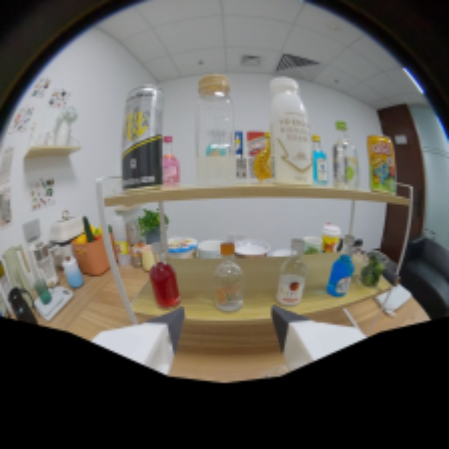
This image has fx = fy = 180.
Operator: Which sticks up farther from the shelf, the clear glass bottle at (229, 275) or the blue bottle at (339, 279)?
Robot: the clear glass bottle
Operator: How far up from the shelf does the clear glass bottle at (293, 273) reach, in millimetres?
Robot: about 95 mm
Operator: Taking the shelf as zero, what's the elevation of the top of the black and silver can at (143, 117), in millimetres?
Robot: about 302 mm
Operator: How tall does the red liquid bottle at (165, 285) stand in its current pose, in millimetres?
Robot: about 92 mm
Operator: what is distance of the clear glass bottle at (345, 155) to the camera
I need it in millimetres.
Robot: about 169 mm
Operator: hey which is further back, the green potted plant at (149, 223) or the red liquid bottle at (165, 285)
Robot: the green potted plant
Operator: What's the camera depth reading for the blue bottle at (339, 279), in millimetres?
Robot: about 217 mm
